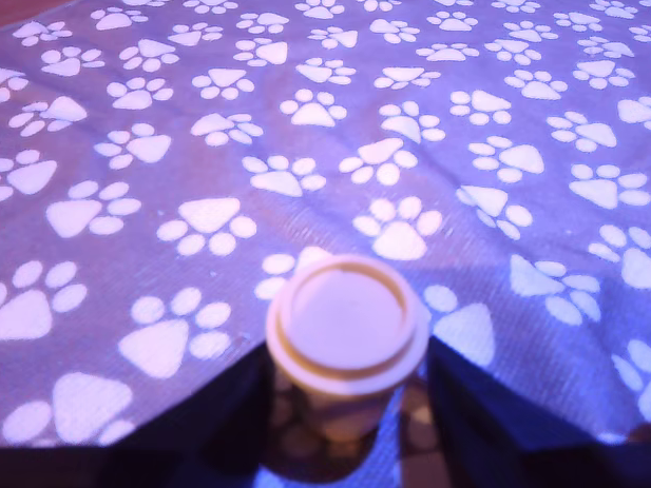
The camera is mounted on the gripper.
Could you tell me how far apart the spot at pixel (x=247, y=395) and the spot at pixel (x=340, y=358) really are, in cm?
2.2 cm

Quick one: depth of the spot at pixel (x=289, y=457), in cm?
12.2 cm

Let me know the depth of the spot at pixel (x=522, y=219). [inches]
7.4 in

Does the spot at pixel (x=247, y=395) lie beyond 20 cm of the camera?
Nope

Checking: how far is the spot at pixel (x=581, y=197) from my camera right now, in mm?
196 mm

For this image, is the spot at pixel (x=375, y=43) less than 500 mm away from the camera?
Yep

